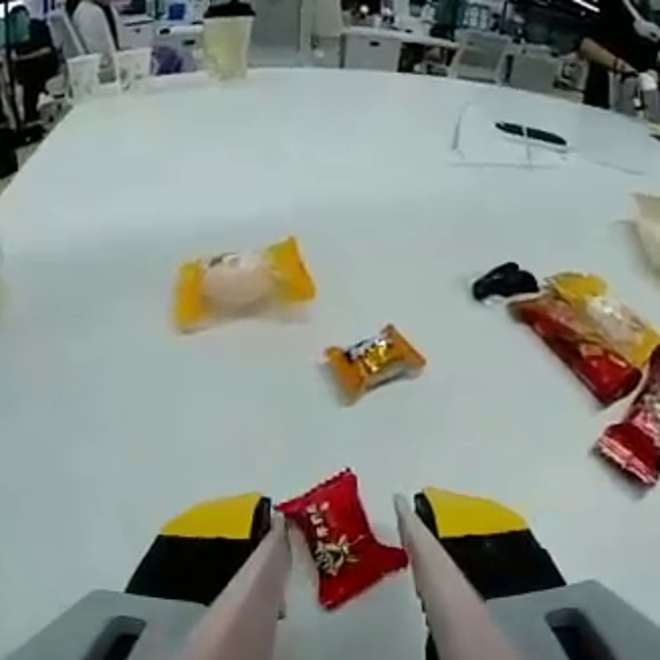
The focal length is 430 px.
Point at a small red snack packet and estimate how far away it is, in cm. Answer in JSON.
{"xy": [340, 541], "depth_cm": 12.2}
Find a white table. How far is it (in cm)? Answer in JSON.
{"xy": [285, 164], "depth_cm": 38.1}
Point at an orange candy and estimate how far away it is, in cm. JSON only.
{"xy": [374, 360], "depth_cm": 18.9}
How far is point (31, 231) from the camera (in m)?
0.268
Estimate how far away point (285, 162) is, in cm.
38.4
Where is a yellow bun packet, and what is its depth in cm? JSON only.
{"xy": [243, 283], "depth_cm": 21.2}
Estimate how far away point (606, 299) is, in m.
0.231
